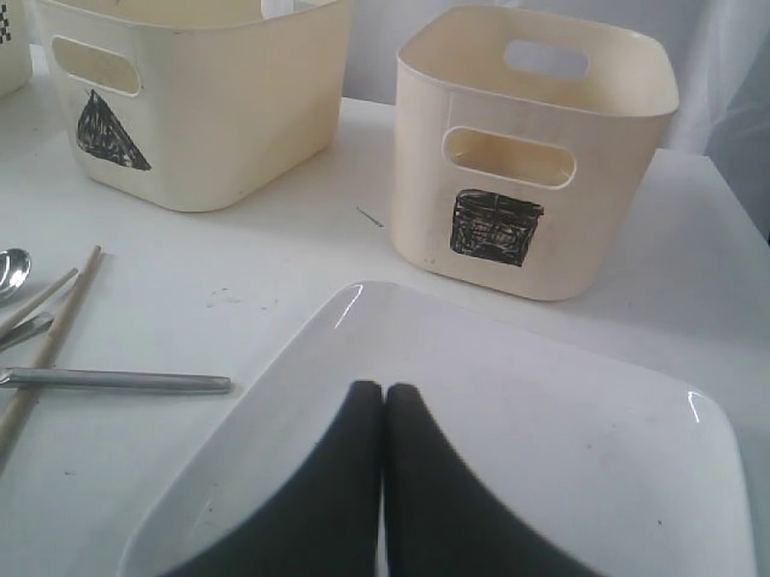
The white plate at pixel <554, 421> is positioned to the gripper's right.
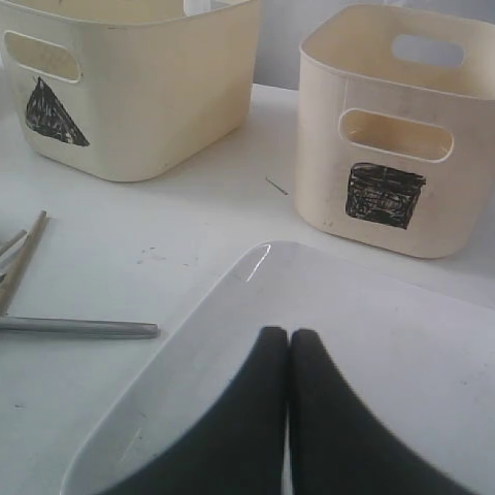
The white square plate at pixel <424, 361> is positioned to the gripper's right.
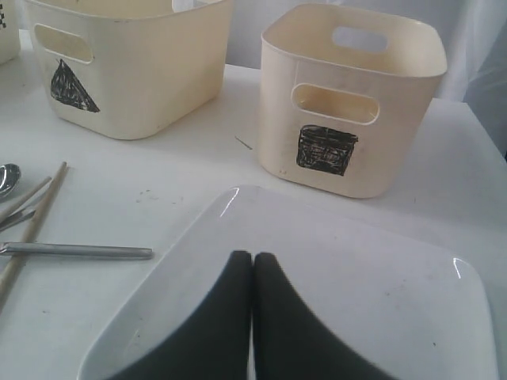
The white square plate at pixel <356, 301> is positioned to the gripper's right.
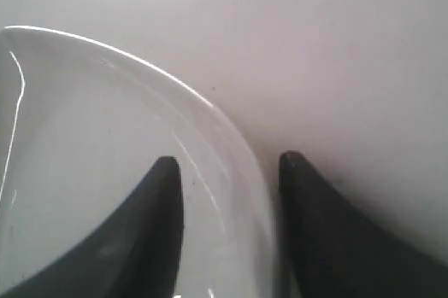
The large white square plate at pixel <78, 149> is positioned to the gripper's left.
